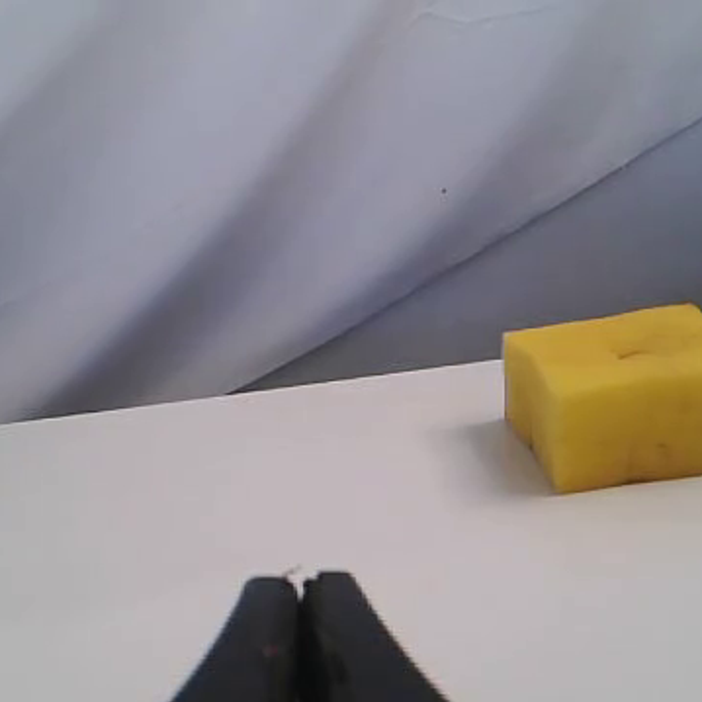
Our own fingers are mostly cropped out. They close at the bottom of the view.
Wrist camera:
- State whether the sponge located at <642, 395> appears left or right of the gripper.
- Right.
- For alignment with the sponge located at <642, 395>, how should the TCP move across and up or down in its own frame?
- Right: 6.6 inches, then down: 3.1 inches.
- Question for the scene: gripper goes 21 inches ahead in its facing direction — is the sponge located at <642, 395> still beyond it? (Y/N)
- N.
